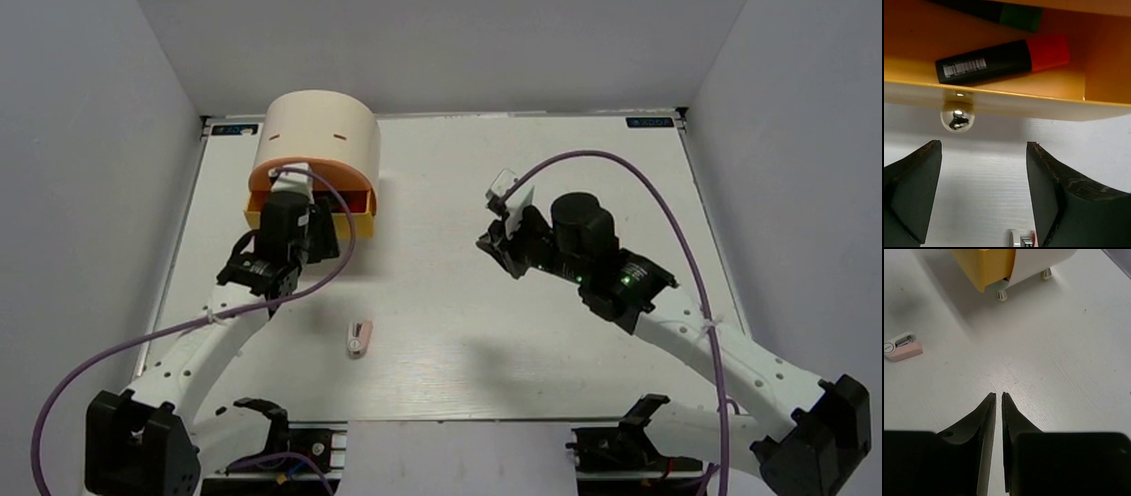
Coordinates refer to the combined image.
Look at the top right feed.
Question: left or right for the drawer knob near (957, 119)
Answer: left

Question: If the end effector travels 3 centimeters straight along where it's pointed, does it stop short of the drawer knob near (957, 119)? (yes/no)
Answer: No

